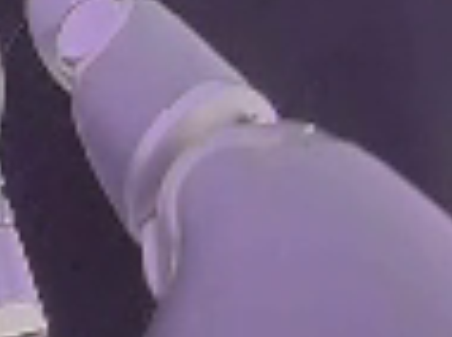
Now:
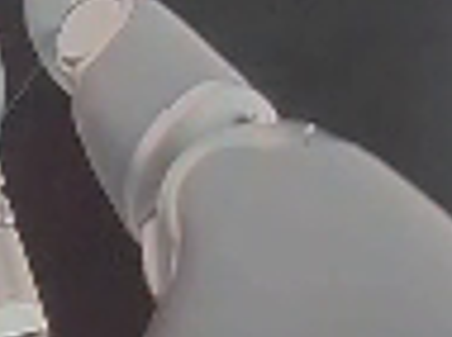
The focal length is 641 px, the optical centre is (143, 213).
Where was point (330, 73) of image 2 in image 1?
[310, 10]
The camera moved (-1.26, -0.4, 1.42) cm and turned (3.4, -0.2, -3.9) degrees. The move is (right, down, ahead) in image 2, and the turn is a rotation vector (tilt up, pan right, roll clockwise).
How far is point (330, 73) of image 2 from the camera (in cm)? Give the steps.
Same point in image 1: (310, 10)
Lens distortion: too large to triangulate
Depth by eye ≈ 105.8 cm
